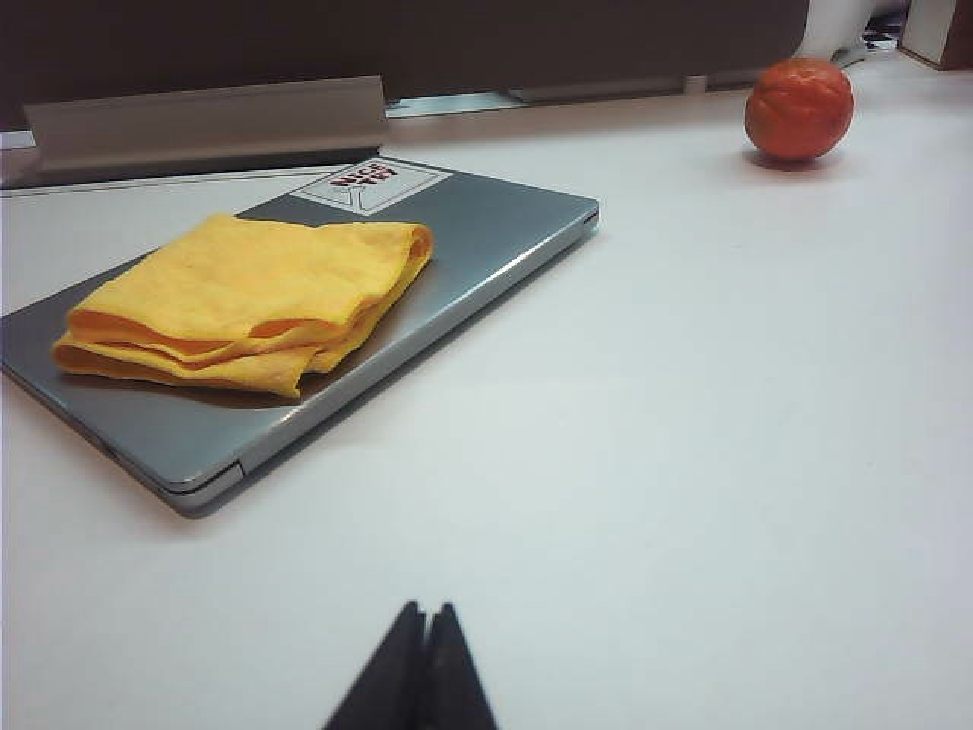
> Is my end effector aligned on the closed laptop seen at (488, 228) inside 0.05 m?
no
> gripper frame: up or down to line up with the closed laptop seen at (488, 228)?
Move the gripper down.
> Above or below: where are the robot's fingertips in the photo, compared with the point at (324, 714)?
The robot's fingertips appear above the point at (324, 714) in the photo.
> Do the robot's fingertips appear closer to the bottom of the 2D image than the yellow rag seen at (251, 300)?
Yes.
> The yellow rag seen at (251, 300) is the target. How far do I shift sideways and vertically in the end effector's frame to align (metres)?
The gripper should go 0.118 m left and 0.073 m down.
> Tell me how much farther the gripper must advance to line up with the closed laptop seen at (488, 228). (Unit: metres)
Looks like 0.372 m.
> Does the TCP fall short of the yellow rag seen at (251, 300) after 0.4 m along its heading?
no
